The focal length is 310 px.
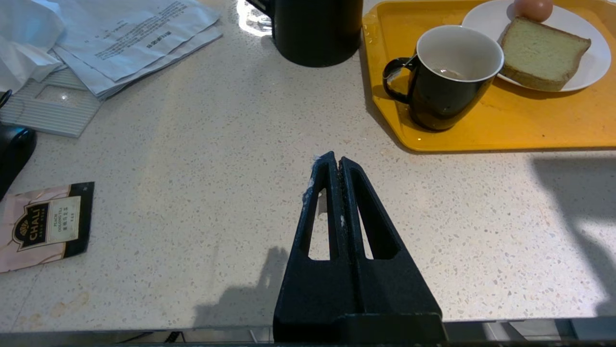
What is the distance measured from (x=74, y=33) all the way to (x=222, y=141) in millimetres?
346

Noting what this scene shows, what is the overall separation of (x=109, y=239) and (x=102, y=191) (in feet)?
0.211

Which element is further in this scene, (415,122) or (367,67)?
(367,67)

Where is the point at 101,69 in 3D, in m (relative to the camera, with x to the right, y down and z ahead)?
(-0.298, -0.154, 0.445)

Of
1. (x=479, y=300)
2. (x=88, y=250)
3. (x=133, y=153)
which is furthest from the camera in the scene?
(x=133, y=153)

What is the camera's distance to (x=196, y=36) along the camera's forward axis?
495mm

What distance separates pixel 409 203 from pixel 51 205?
15.86 inches

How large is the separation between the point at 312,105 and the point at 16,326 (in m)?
0.392

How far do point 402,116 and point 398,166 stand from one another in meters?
0.075

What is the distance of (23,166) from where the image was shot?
0.384m

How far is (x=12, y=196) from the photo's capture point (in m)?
0.357

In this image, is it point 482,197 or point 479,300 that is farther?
point 482,197

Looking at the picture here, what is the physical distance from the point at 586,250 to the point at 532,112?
0.605 feet

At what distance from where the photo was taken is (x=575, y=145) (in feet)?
1.208

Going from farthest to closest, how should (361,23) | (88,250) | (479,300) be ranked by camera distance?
(361,23), (88,250), (479,300)

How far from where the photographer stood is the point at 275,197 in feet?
1.154

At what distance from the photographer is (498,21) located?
0.485 m

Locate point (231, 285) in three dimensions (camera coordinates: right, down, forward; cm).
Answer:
(-7.6, 10.8, 30.8)

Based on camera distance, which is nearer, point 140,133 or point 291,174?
point 291,174

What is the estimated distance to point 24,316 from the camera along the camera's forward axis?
0.982 feet

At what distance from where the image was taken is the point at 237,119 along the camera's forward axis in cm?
41.0

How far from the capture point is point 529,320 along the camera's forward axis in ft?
0.939

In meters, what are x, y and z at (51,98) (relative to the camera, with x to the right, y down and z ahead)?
(-0.362, -0.111, 0.437)
